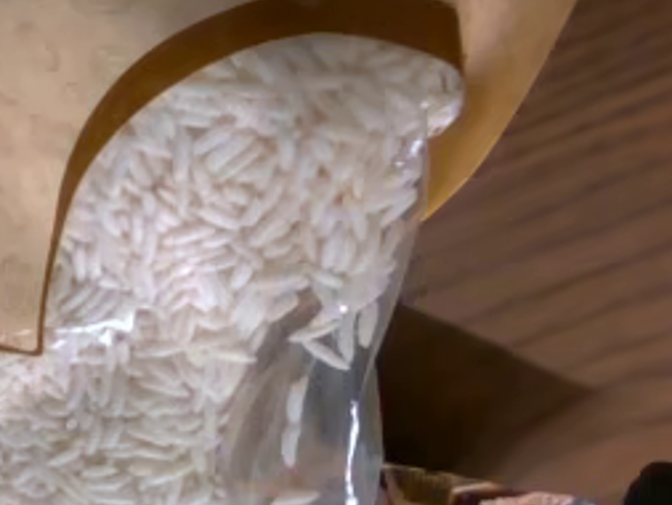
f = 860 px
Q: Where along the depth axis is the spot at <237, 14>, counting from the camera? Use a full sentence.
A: The spot at <237, 14> has a depth from the camera of 10.8 centimetres.
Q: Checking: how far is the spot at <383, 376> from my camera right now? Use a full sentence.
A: From where the picture was taken, the spot at <383, 376> is about 15.6 centimetres away.
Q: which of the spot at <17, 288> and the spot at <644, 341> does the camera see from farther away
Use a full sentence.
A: Of the spot at <17, 288> and the spot at <644, 341>, the one farther from the camera is the spot at <644, 341>.
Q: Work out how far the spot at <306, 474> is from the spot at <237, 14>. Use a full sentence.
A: The 3D distance between the spot at <306, 474> and the spot at <237, 14> comes to 6.4 centimetres.
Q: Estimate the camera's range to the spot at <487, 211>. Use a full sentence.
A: Seen from the camera, the spot at <487, 211> lies at a depth of 14.6 centimetres.
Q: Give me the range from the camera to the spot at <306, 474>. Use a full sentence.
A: The depth at the spot at <306, 474> is 12.4 centimetres.
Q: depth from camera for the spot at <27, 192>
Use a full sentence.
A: As far as I can tell, the spot at <27, 192> is 11.3 centimetres from the camera.
